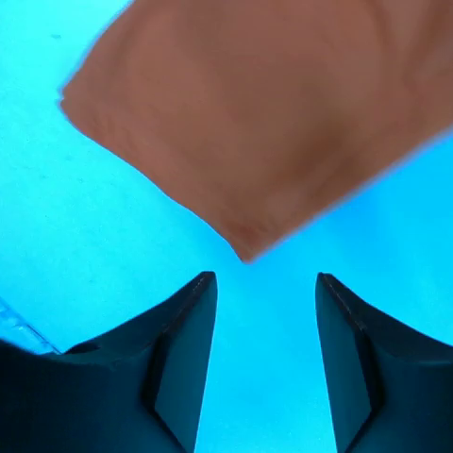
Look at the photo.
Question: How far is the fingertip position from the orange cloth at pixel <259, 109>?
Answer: 0.122 metres

